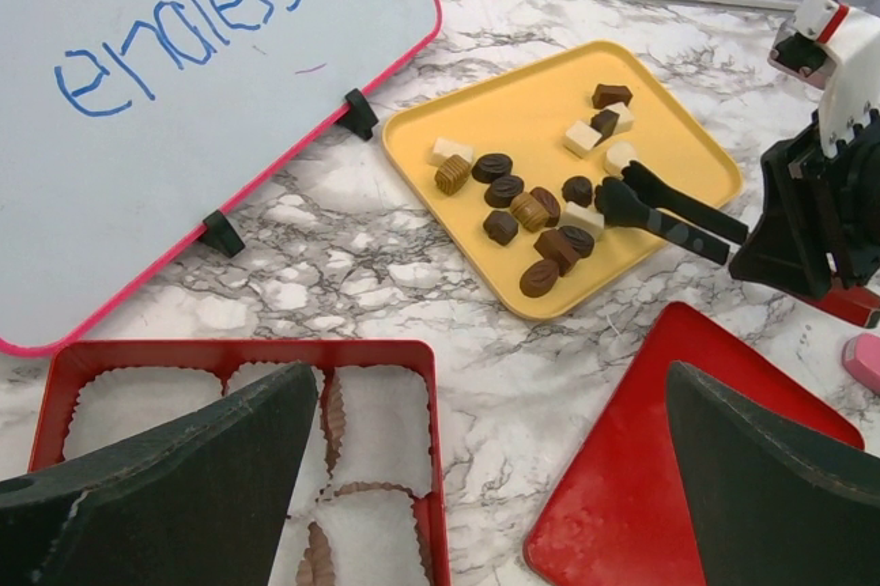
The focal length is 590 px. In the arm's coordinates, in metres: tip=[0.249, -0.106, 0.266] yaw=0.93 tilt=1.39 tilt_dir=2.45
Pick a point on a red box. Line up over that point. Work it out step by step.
Red box: pixel (216, 355)
Going straight down, the gripper lands at: (392, 523)
Offset right in the picture ≈ -0.113 m
Offset up in the picture ≈ 0.084 m
Picture right, in the arm's axes = (cos(yaw), sin(yaw)) = (cos(0.93), sin(0.93)) = (0.598, 0.802)
Picture up, in the arm's axes = (-sin(yaw), cos(yaw)) = (-0.802, 0.598)
Move = offset right × picture right + offset up × picture up = -0.113 × (0.598, 0.802) + 0.084 × (-0.802, 0.598) = (-0.135, -0.040) m
Goal = tip + move = (0.249, -0.106) + (-0.135, -0.040) = (0.114, -0.146) m
Distance to move = √((-0.135)² + (-0.040)²) = 0.141 m
Lined up before the move (within 0.02 m)? 0.141 ≥ 0.02, so no
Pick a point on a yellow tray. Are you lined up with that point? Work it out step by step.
Yellow tray: pixel (509, 116)
Going straight down, the gripper lands at: (392, 523)
Offset right in the picture ≈ 0.074 m
Offset up in the picture ≈ 0.358 m
Picture right, in the arm's axes = (cos(yaw), sin(yaw)) = (cos(0.93), sin(0.93)) = (0.598, 0.802)
Picture up, in the arm's axes = (-sin(yaw), cos(yaw)) = (-0.802, 0.598)
Move = offset right × picture right + offset up × picture up = 0.074 × (0.598, 0.802) + 0.358 × (-0.802, 0.598) = (-0.243, 0.273) m
Goal = tip + move = (0.249, -0.106) + (-0.243, 0.273) = (0.006, 0.167) m
Distance to move = √((-0.243)² + 0.273²) = 0.365 m
Lined up (within 0.02 m)? 0.365 ≥ 0.02, so no
